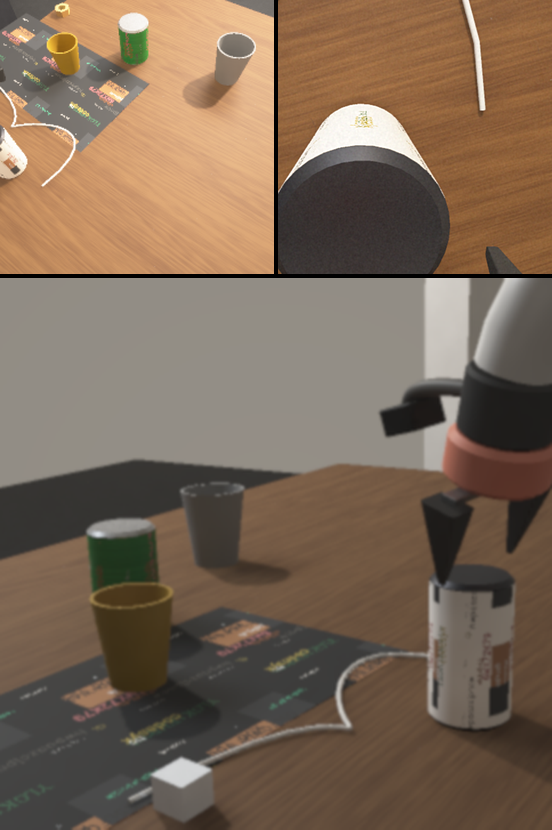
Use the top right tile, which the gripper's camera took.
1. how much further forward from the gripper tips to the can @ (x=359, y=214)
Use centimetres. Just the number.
0.7
